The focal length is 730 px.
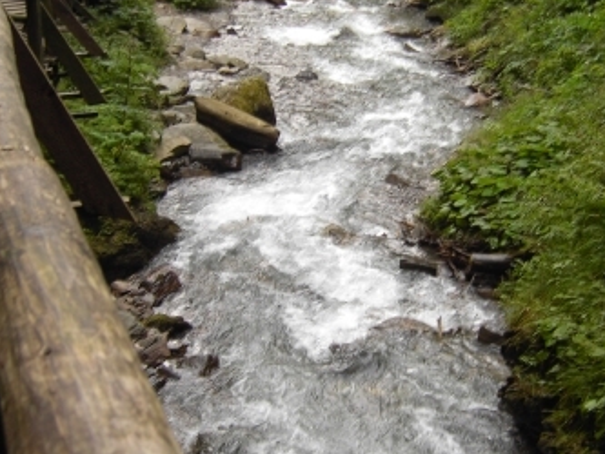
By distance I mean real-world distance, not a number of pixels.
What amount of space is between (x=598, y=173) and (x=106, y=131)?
5.60m

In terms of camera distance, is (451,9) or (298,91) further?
(451,9)

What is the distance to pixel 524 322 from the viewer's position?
5.85 m

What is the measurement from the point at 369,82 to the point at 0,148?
11731 mm

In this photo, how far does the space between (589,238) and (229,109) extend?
6.16 meters

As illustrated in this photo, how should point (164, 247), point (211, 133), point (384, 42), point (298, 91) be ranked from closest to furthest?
point (164, 247), point (211, 133), point (298, 91), point (384, 42)

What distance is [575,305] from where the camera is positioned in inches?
208

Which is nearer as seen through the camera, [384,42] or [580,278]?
[580,278]

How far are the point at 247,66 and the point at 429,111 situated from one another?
426 cm

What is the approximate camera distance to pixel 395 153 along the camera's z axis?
32.8ft

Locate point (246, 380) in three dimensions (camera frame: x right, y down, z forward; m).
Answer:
(-0.45, 1.25, 6.06)

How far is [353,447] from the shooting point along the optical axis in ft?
17.7

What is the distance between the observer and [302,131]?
11.0 m

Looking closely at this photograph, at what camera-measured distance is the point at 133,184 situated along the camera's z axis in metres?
8.12

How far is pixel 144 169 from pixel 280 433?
3.99 m

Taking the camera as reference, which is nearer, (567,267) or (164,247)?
(567,267)

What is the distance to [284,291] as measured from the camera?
7.17m

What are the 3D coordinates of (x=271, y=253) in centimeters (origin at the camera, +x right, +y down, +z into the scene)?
(-32, 28, 783)

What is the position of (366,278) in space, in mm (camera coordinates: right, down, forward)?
(637, 512, 7266)

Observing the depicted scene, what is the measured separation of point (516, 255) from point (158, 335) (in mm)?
3340

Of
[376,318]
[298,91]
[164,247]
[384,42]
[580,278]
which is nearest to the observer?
[580,278]

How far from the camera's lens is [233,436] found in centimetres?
552

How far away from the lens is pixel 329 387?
5.95 meters
